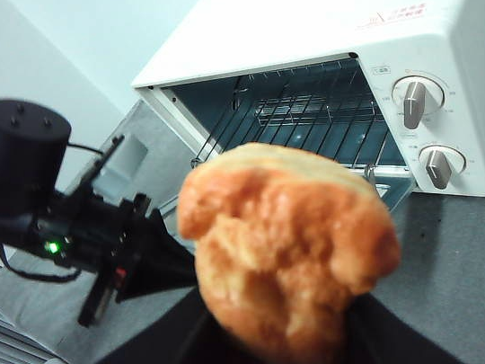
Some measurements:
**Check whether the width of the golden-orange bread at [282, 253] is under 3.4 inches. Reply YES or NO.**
YES

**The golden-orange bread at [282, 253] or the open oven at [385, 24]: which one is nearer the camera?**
the golden-orange bread

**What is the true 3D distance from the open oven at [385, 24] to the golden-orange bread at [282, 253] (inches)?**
9.6 inches

